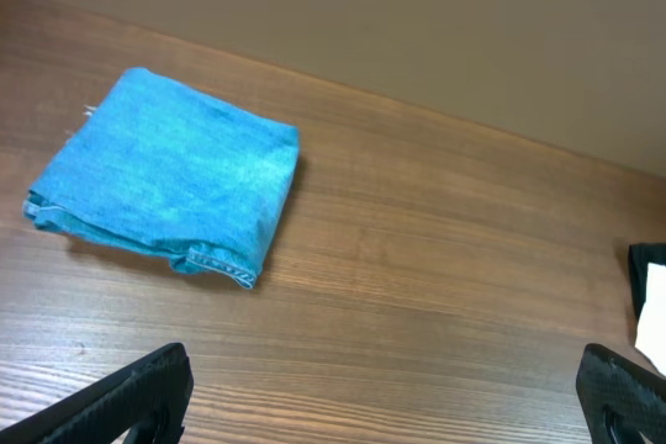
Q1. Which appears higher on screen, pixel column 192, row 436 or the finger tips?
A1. The finger tips are higher in the image.

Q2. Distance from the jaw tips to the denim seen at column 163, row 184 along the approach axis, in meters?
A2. The approach-axis offset between the TCP and the denim seen at column 163, row 184 is 0.337 meters.

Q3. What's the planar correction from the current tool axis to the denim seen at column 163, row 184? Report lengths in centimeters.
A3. The sideways and vertical offset from the gripper's axis to the denim seen at column 163, row 184 is 24.6 centimeters left and 8.1 centimeters down.

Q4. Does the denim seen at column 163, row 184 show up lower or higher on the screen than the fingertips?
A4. In the photo, the denim seen at column 163, row 184 appears higher than the fingertips.

